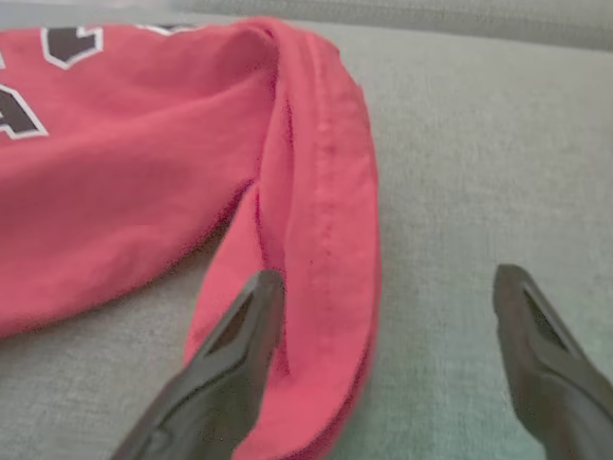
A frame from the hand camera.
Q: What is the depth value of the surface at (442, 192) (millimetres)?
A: 208 millimetres
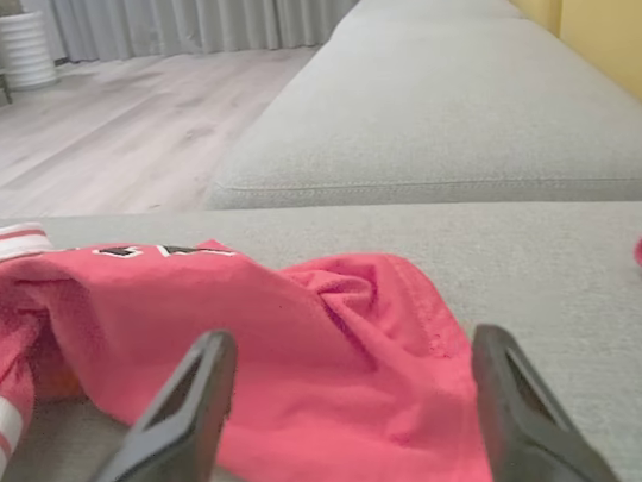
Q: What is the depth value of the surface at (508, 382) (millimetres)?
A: 89 millimetres
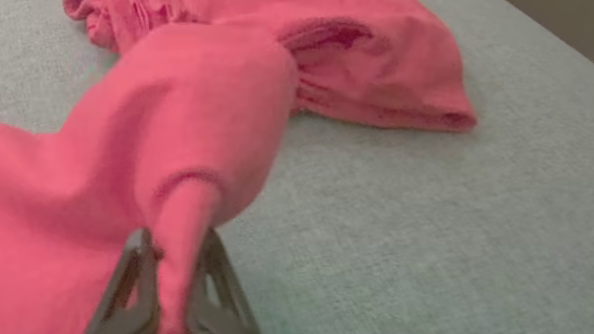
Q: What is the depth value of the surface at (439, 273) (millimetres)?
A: 196 millimetres
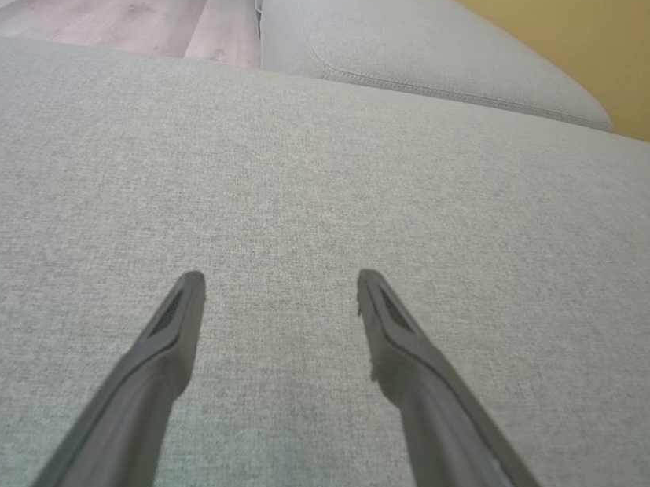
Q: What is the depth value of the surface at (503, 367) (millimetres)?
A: 167 millimetres
